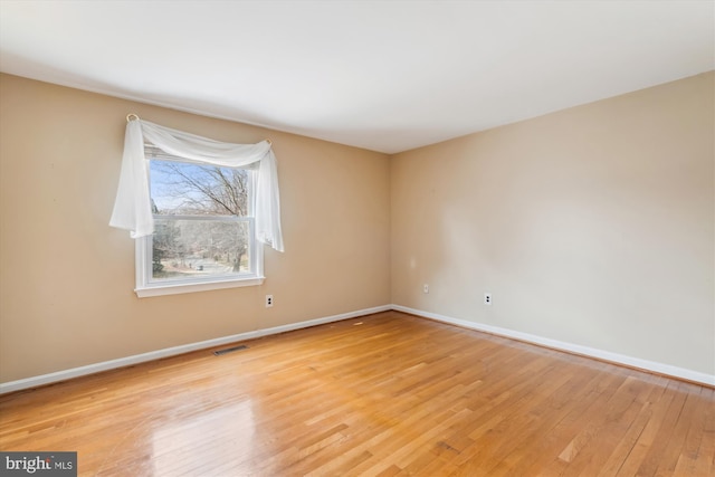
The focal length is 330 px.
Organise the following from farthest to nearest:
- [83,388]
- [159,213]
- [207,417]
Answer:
[159,213] > [83,388] > [207,417]

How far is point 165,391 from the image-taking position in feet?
7.93

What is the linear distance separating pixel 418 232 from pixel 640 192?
7.91 feet

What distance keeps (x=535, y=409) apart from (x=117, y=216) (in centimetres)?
342

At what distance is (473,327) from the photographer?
3.95 m

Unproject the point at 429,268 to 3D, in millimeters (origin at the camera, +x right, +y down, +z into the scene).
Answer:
(969, 406, 4473)

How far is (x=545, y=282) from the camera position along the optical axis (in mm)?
3357

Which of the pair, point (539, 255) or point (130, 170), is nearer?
point (130, 170)

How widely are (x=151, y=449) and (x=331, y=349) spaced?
1.75m

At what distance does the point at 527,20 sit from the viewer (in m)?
1.87

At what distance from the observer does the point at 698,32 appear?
78.6 inches

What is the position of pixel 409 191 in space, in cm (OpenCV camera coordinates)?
(74, -67, 474)

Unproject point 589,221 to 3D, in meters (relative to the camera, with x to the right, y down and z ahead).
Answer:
(2.14, -0.15, 3.06)

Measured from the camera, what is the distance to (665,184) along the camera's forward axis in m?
2.68

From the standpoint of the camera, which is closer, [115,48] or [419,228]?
[115,48]

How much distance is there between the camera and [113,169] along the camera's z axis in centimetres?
281

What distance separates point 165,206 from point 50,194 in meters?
0.80

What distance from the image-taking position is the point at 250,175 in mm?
3670

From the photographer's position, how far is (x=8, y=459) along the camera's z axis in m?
1.71

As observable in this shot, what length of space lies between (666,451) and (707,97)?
8.19 feet

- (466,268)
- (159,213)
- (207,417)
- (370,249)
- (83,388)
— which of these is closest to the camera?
(207,417)

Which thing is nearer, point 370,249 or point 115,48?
point 115,48

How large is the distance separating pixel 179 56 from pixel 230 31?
0.52 m
